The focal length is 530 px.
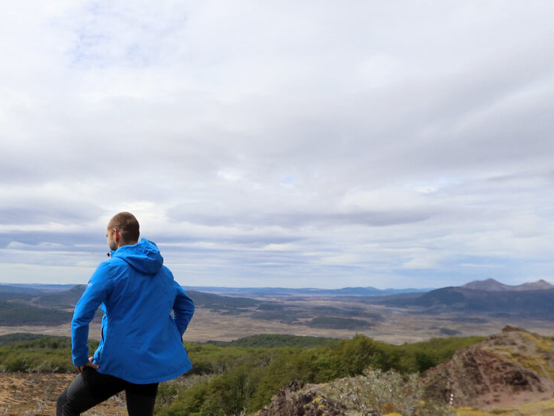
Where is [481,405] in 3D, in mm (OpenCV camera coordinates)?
(2866, 3102, 9463)

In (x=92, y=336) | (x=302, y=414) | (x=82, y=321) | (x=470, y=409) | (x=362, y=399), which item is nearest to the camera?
(x=82, y=321)

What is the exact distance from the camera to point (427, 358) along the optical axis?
1240 cm

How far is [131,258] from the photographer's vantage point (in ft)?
12.8

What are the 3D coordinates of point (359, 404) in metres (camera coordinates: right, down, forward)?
(0.62, 1.77, 5.14)

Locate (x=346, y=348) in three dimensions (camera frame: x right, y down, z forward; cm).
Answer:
(112, 287, 1144)

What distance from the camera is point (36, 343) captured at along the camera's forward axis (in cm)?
3477

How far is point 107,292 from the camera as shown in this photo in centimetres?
377

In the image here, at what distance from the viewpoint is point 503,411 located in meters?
8.21

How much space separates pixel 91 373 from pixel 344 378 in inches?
219

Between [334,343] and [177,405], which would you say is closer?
[177,405]

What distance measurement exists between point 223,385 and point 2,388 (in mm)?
8621

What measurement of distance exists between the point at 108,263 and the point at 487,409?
7.06 meters

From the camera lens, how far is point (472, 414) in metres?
7.98

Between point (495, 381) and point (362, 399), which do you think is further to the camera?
point (495, 381)

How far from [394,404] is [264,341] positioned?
255 ft

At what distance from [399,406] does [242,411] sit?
3611mm

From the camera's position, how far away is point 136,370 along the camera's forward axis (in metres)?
3.85

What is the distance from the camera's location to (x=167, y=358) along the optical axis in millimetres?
4091

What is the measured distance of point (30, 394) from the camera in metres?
14.8

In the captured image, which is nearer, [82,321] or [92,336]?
[82,321]

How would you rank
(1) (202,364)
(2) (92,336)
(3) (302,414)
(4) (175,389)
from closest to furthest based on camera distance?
(3) (302,414) → (4) (175,389) → (1) (202,364) → (2) (92,336)

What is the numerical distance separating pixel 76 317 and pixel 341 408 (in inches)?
90.7
